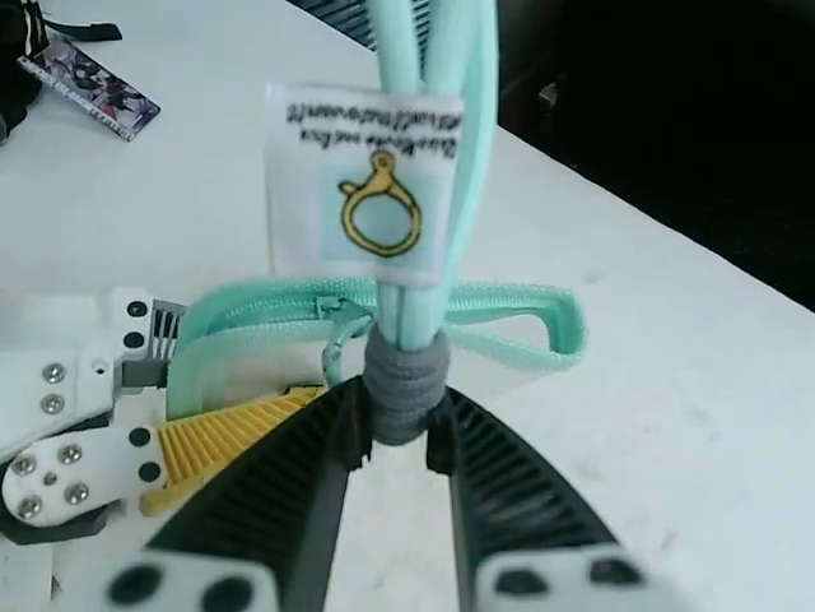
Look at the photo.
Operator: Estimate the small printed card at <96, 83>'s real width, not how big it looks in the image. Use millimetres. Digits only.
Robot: 38
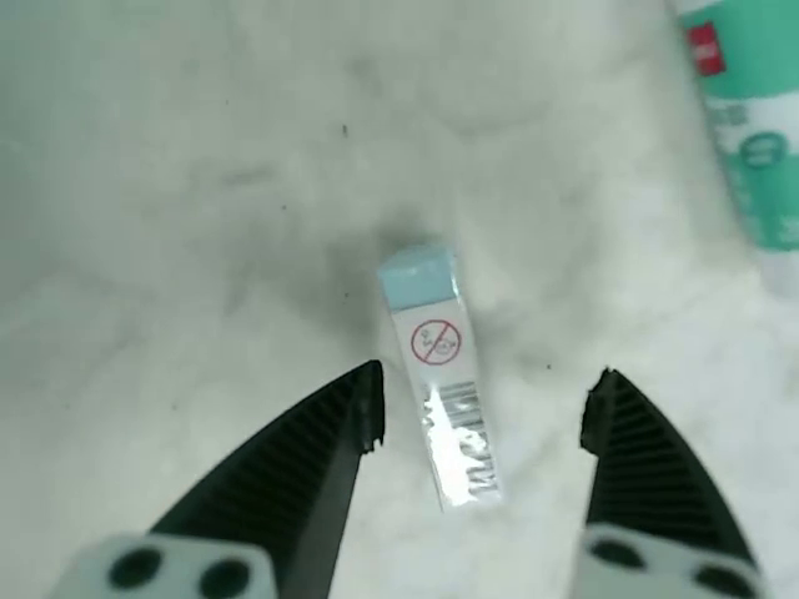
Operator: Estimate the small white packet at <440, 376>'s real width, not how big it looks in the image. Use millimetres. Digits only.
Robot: 14
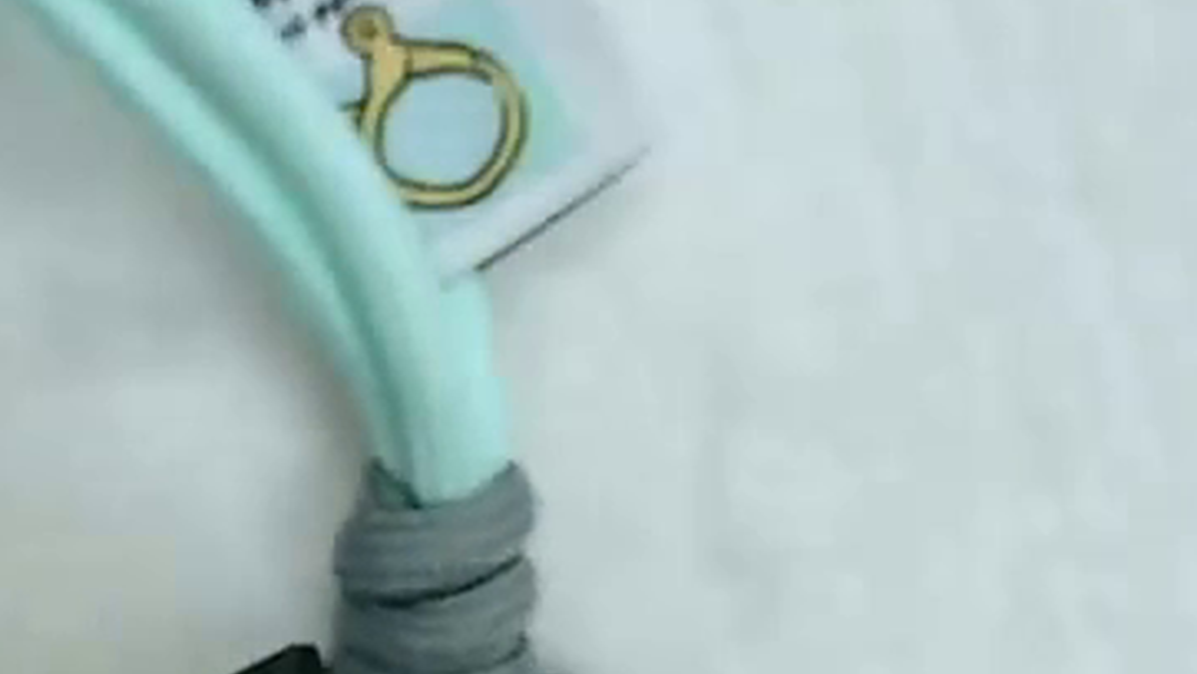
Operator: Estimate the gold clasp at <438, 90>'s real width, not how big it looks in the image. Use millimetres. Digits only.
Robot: 13
